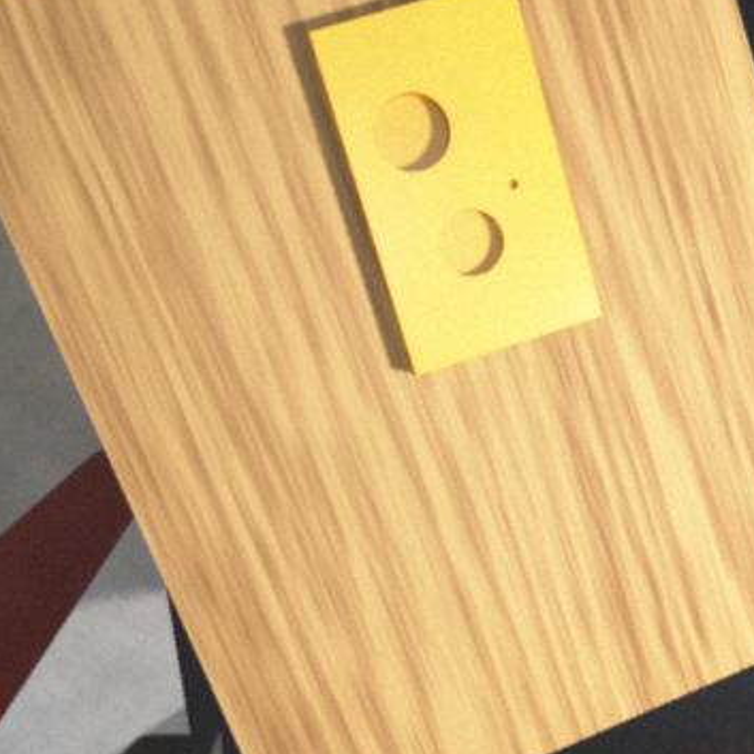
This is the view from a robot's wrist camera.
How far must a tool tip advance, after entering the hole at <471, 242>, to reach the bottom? ~0.3in.
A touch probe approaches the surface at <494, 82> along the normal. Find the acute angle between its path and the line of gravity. ~0 degrees.
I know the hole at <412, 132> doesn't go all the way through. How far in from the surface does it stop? ~0.4in.
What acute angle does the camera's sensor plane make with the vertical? ~82 degrees.
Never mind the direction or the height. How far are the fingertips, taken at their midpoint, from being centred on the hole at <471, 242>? ~3.4in.
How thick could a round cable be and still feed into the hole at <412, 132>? ~1.3in.
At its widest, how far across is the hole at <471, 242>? ~1.1in.
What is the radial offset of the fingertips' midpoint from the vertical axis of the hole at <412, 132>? ~4.5in.
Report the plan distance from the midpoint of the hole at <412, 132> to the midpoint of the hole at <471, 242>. ~2.1in.
